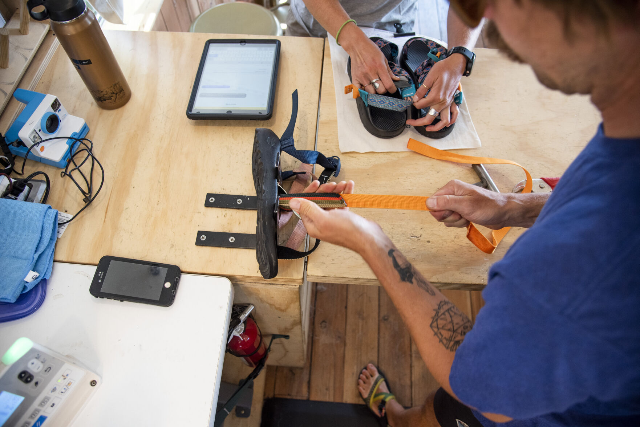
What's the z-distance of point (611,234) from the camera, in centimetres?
55.9 centimeters
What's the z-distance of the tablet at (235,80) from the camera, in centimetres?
111.9 centimeters
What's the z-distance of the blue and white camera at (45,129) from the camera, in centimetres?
100.3 centimeters
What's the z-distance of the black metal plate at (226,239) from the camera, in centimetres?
93.6 centimeters
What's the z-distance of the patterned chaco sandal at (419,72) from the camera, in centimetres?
112.6 centimeters
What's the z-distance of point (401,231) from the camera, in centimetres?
95.0 centimeters
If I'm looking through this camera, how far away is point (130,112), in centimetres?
110.8 centimeters
